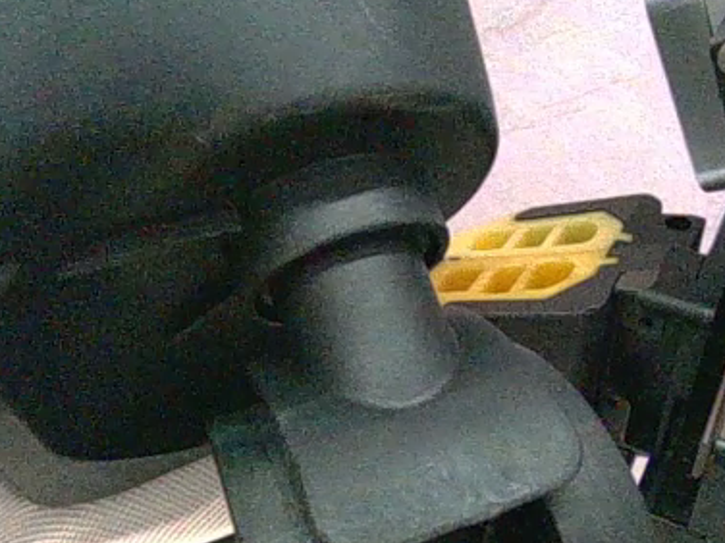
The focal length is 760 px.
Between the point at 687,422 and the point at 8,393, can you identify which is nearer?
the point at 8,393

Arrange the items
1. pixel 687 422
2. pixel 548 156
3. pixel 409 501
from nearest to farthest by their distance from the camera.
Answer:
pixel 409 501 < pixel 687 422 < pixel 548 156

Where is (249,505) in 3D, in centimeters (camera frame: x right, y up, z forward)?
(-1.1, -2.3, 7.5)

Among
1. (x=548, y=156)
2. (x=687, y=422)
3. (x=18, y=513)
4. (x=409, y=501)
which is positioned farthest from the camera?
(x=548, y=156)

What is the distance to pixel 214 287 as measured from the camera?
8.5cm

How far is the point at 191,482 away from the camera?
0.110m

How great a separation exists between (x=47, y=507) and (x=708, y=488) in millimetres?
100

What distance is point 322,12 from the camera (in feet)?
0.249

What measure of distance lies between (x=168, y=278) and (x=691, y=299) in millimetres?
105

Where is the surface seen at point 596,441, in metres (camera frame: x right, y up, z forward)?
(0.027, -0.019, 0.083)

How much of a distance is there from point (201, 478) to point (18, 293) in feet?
0.149

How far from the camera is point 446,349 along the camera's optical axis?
81mm

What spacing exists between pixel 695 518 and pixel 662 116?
304 mm

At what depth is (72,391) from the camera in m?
0.088

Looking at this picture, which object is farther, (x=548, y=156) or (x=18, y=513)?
(x=548, y=156)

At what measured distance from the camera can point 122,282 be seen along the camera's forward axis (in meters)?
0.080

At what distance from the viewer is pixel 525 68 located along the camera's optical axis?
37.4 centimetres

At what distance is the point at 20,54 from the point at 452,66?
41 mm

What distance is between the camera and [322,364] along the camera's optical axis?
3.11 inches

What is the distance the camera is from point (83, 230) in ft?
0.249

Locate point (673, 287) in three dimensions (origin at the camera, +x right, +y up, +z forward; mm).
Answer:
(62, -3, 147)

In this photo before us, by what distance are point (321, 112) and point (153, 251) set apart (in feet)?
0.072

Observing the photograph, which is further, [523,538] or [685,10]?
[685,10]
